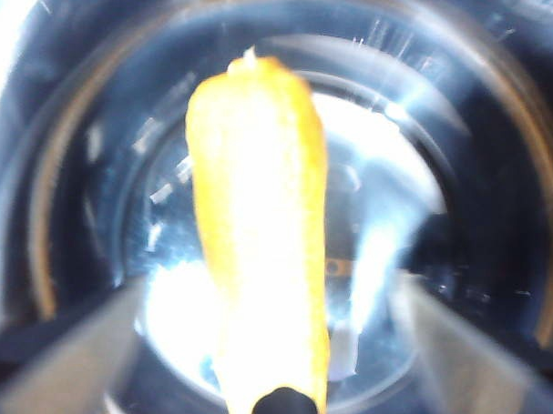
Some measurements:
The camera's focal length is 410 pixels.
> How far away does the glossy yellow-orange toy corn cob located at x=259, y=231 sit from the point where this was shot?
10.2 centimeters.
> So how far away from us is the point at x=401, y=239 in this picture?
I'd say 16.4 centimeters.
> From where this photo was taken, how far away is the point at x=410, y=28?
14.9 centimeters, roughly.
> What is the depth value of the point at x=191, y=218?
About 16.8 centimeters.
